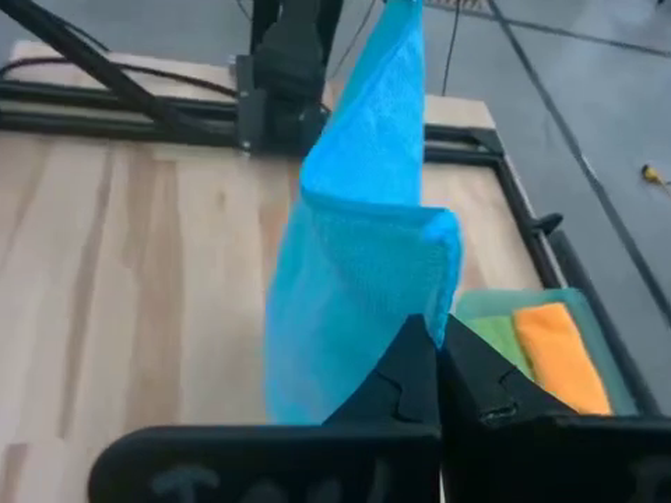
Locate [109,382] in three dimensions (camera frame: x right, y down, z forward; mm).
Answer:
(-222, 129, 469)

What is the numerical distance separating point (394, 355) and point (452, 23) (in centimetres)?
353.2

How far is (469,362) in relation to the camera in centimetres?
7.7

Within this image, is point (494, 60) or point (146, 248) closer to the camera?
point (146, 248)

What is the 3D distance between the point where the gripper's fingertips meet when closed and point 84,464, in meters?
0.436

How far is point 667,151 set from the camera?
276.0 centimetres

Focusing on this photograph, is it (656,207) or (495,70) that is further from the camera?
(495,70)

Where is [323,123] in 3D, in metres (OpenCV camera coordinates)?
(-0.017, -0.196, 0.706)

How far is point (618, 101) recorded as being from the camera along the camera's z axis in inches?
118.27

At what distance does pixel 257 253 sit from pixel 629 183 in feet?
8.637

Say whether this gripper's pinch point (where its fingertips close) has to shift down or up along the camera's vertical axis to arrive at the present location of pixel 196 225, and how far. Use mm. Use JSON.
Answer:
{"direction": "up", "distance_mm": 52}

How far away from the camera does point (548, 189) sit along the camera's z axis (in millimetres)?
2300

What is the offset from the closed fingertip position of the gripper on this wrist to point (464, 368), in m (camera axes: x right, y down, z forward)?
(0.002, 0.001, -0.032)

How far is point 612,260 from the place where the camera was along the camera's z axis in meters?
2.087

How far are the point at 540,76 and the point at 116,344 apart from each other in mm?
3218

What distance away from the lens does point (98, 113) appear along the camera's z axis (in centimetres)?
66.2

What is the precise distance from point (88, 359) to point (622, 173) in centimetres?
286.3

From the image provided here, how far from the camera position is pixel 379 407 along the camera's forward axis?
0.063 m

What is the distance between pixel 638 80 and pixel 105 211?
391.6 cm

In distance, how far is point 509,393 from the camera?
0.066m

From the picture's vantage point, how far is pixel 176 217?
1.955ft

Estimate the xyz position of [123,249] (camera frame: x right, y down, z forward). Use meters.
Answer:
(-0.245, -0.002, 0.555)

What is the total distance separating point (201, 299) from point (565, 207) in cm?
218.1

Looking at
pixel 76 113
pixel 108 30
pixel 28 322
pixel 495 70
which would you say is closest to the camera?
pixel 28 322

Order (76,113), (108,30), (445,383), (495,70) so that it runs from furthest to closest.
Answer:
(495,70)
(108,30)
(76,113)
(445,383)

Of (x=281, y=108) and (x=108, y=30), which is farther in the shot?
(x=108, y=30)

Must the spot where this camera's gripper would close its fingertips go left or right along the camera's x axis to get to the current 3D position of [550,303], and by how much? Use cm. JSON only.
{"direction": "right", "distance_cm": 24.8}
